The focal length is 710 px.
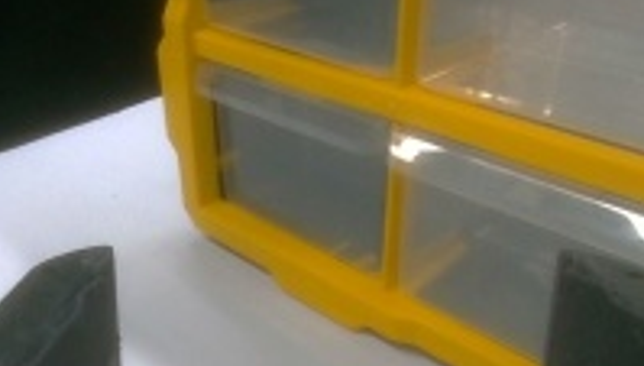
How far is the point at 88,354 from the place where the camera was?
0.081 metres

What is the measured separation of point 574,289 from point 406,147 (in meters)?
0.184

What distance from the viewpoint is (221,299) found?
1.154 feet

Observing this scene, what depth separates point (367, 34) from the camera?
28.6cm

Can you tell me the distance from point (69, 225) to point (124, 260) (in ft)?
0.181

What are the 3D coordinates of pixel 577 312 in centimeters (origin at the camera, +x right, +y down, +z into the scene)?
(3.3, 1.7, 9.4)

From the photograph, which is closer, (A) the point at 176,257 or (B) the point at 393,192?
(B) the point at 393,192

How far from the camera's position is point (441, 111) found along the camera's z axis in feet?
0.871

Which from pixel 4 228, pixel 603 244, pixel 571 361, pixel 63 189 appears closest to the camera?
pixel 571 361

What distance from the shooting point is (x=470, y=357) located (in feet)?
0.953

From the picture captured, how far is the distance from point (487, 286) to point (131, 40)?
1.228ft

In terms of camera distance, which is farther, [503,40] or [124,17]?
[124,17]

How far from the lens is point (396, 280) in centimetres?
31.8

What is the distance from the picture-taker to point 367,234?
32.3 cm

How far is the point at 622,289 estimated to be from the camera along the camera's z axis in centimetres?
8.9

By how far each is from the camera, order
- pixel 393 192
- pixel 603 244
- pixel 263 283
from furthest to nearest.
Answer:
1. pixel 263 283
2. pixel 393 192
3. pixel 603 244

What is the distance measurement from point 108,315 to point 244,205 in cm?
29.4

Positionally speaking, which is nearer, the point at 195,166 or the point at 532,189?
the point at 532,189

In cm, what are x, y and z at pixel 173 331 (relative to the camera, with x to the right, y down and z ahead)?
(-7.2, 7.2, 33.0)

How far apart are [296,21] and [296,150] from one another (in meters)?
0.061

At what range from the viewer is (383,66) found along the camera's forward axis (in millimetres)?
284

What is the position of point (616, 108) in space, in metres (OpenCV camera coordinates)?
(0.092, -0.023, 0.230)

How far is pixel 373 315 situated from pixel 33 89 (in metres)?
0.328
